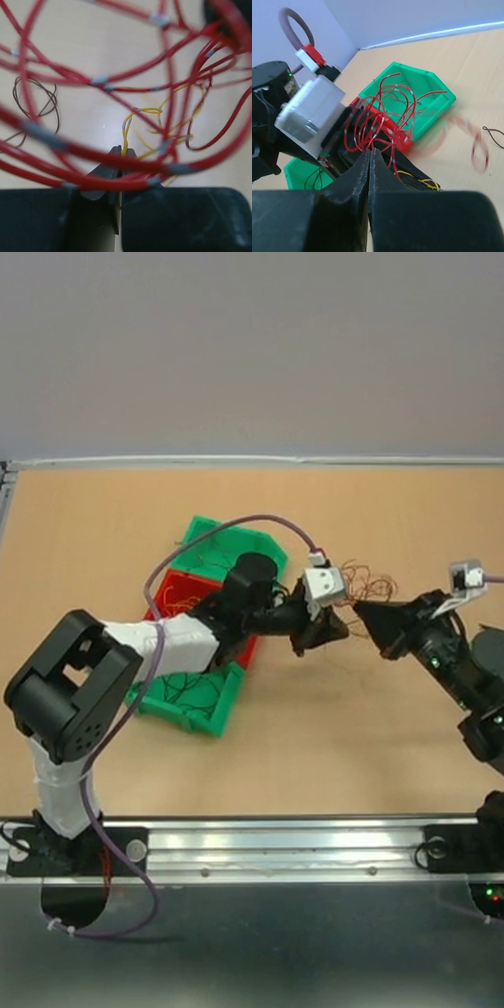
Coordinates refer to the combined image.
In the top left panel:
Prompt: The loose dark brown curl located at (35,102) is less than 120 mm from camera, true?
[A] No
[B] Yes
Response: [A]

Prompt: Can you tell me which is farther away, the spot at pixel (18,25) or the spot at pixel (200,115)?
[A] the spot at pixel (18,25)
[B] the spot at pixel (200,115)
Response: [A]

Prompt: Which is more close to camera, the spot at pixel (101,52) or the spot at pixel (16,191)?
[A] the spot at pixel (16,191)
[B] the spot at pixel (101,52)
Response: [A]

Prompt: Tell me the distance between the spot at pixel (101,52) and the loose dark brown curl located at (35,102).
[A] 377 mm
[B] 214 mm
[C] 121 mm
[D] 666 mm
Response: [C]

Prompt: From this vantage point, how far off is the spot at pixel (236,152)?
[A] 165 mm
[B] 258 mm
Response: [B]

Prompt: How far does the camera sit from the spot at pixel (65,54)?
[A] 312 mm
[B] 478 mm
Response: [A]

